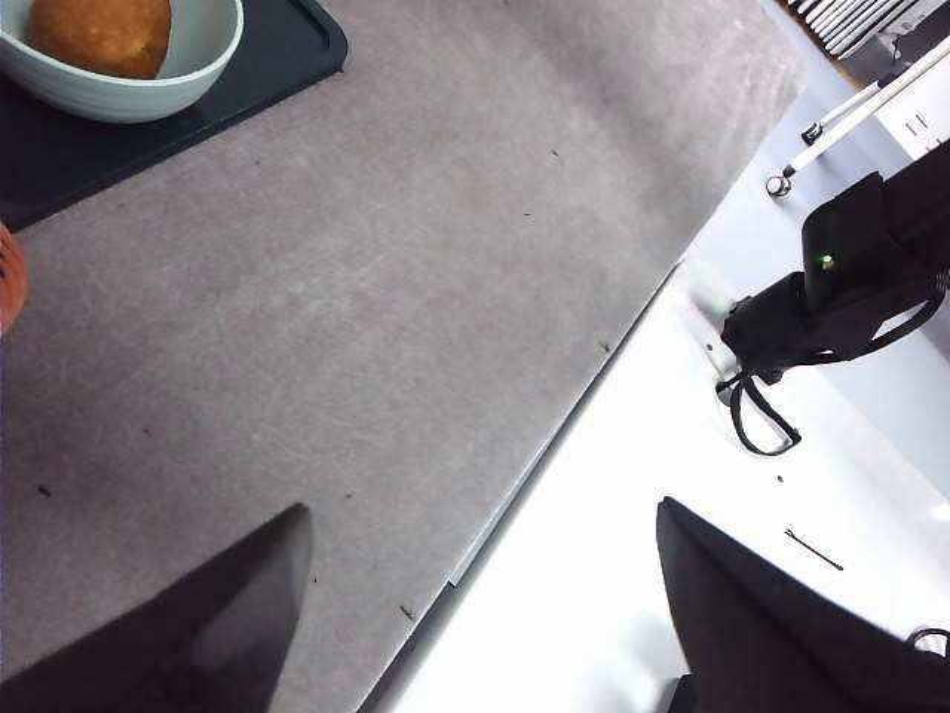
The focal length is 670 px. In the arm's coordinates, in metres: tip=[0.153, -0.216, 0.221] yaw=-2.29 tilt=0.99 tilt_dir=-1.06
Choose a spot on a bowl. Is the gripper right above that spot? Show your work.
Bowl: at (205, 25)
Where the gripper would land: (272, 662)
Offset right in the image ~ -0.091 m
Offset up in the image ~ 0.290 m
Image right, in the arm's axes = (cos(yaw), sin(yaw)) = (cos(-2.29), sin(-2.29)) = (-0.659, -0.752)
Image up, in the arm's axes = (-sin(yaw), cos(yaw)) = (0.752, -0.659)
Move = offset right * image right + offset up * image up = -0.091 * (-0.659, -0.752) + 0.290 * (0.752, -0.659) = (0.278, -0.123) m
Goal = tip + move = (0.153, -0.216) + (0.278, -0.123) = (0.431, -0.339) m
Length of the move = sqrt(0.278**2 + (-0.123)**2) = 0.304 m
Lined up (within 0.02 m)? 0.304 >= 0.02, so no
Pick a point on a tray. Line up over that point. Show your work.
Tray: at (61, 159)
Where the gripper would land: (272, 662)
Offset right in the image ~ -0.134 m
Offset up in the image ~ 0.207 m
Image right, in the arm's axes = (cos(yaw), sin(yaw)) = (cos(-2.29), sin(-2.29)) = (-0.659, -0.752)
Image up, in the arm's axes = (-sin(yaw), cos(yaw)) = (0.752, -0.659)
Move = offset right * image right + offset up * image up = -0.134 * (-0.659, -0.752) + 0.207 * (0.752, -0.659) = (0.244, -0.036) m
Goal = tip + move = (0.153, -0.216) + (0.244, -0.036) = (0.397, -0.252) m
Length of the move = sqrt(0.244**2 + (-0.036)**2) = 0.247 m
Lined up before moving (within 0.02 m)? 0.247 >= 0.02, so no
